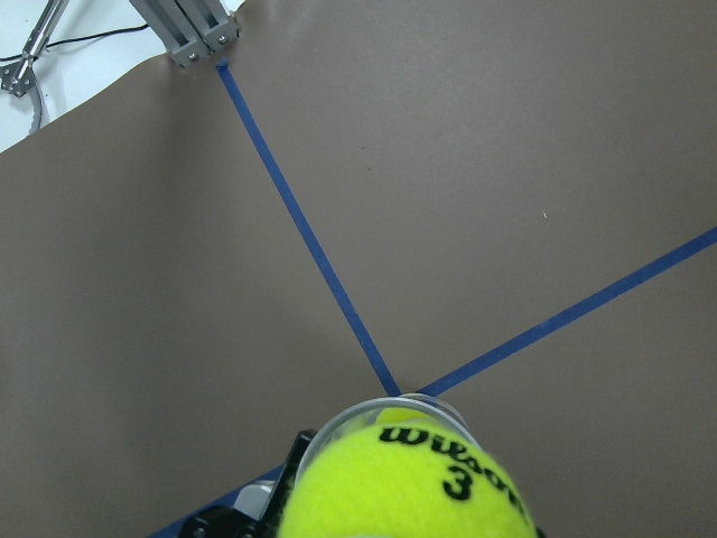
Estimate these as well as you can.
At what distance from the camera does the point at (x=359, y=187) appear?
44.3 centimetres
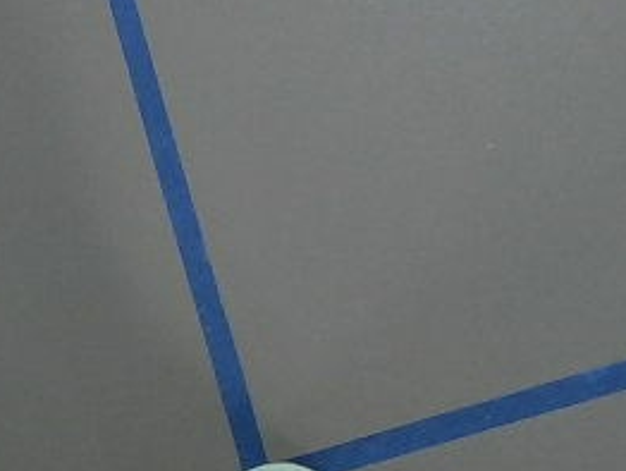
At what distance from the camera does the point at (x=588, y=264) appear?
40.8 centimetres
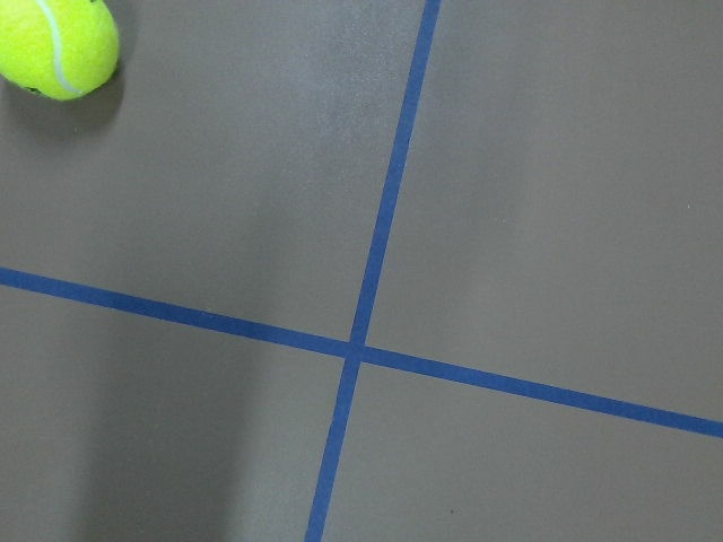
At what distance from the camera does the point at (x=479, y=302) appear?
34.0 centimetres
